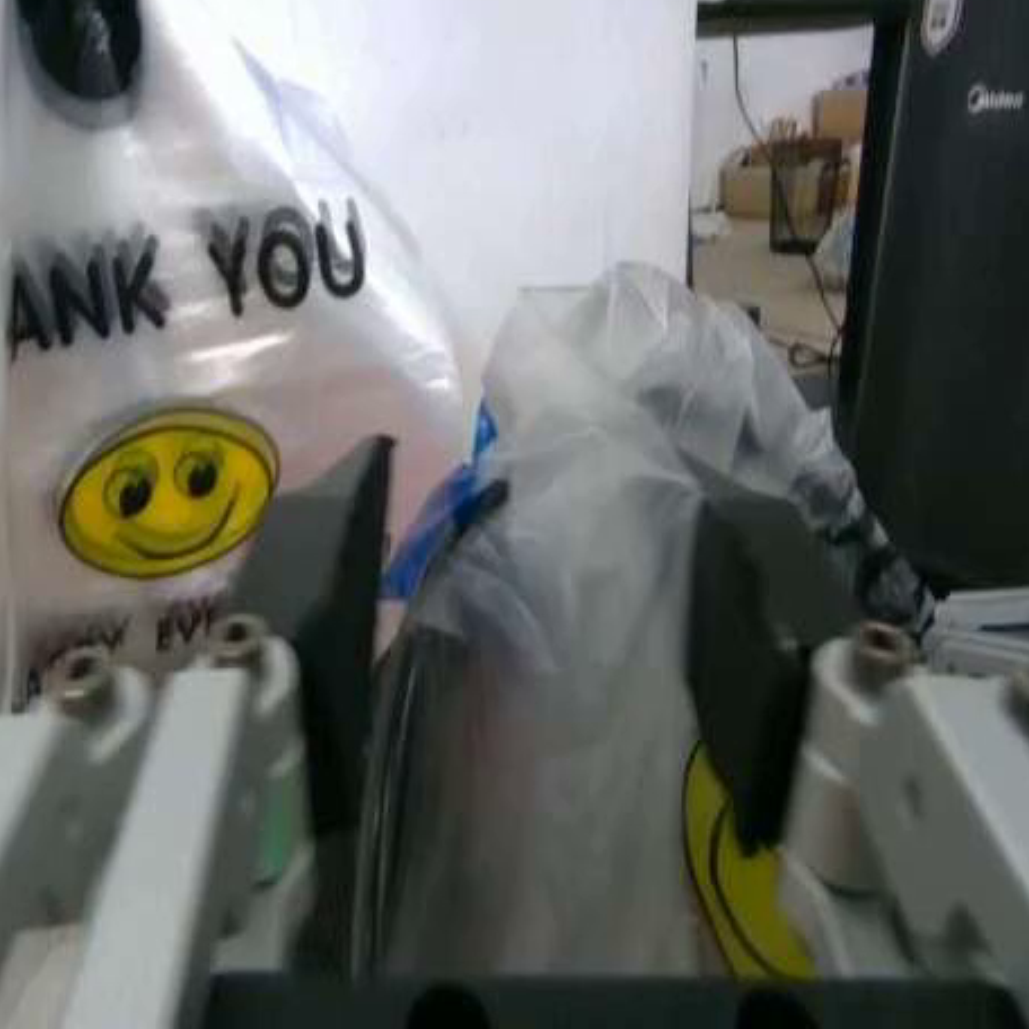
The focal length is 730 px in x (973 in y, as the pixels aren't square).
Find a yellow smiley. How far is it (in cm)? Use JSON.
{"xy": [174, 488], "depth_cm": 39.3}
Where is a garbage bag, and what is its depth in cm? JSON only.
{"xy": [118, 294], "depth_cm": 37.4}
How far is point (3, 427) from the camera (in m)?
0.282
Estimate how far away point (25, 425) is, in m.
0.360
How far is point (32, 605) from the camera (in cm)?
37.5
